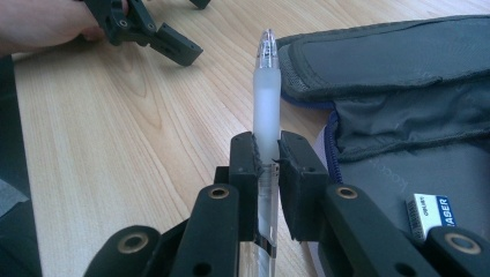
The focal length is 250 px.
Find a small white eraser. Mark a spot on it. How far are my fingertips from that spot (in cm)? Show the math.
Where the fingertips would meet: pixel (264, 152), depth ≈ 11.2 cm
Small white eraser: pixel (429, 210), depth ≈ 13.4 cm
Forward = object depth - fingertip depth = 13.4 - 11.2 = 2.2 cm
Right of the fingertips ≈ 9.1 cm
Down from the fingertips ≈ 3.3 cm
Straight-line distance = √(forward² + right² + down²) = √(2.2² + 9.1² + 3.3²) = 9.9 cm
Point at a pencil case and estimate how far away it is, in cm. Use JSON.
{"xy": [396, 75], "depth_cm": 16.4}
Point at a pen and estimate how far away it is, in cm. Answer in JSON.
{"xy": [266, 73], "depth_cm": 10.4}
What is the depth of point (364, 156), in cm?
16.0
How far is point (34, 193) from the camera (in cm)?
17.4
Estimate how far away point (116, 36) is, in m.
0.184
